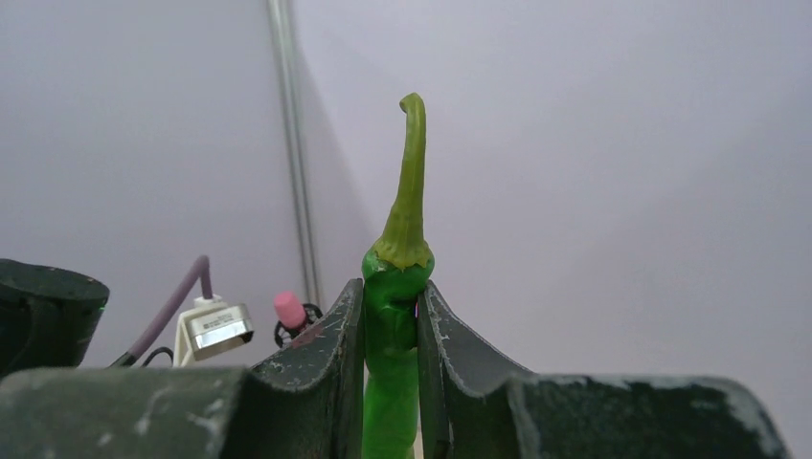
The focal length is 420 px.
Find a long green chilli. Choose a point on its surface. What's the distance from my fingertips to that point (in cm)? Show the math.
Where the fingertips would meet: pixel (395, 289), depth ≈ 14.9 cm
Long green chilli: pixel (398, 258), depth ≈ 12.5 cm
Ahead = object depth − fingertip depth = 12.5 − 14.9 = -2.4 cm
Right of the fingertips ≈ 0.2 cm
Down from the fingertips ≈ -1.3 cm
Distance = √(ahead² + right² + down²) = √((-2.4)² + 0.2² + (-1.3)²) = 2.7 cm
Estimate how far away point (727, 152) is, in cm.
47.6
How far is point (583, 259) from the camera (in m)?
0.594
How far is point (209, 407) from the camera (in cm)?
3.2
